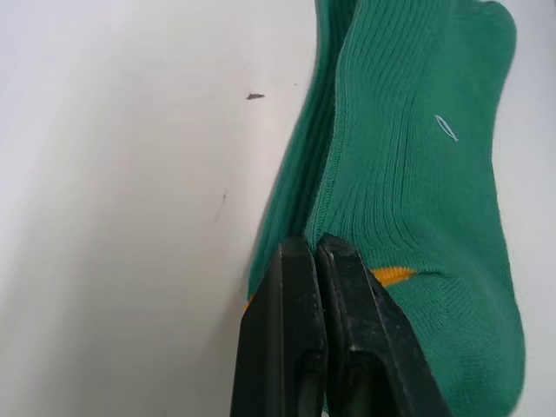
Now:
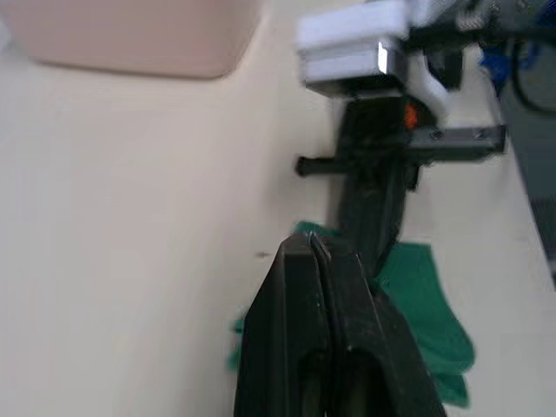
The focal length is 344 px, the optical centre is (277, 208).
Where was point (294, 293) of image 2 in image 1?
on the gripper
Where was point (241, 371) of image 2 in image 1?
on the gripper
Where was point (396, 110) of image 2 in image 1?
out of view
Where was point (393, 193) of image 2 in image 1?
moved
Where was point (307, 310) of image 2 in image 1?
on the gripper
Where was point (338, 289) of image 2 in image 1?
on the gripper
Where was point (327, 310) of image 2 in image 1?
on the gripper
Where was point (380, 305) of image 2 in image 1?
on the gripper
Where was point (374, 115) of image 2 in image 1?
out of view
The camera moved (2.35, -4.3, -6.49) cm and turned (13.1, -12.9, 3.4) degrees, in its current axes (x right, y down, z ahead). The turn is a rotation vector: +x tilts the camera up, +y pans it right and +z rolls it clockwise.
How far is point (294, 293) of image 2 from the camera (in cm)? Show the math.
Match in image 1: it moves with the camera, so can't triangulate
Depth ≈ 6.5 cm
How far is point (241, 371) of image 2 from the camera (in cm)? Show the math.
Match in image 1: it moves with the camera, so can't triangulate
Depth ≈ 5.8 cm
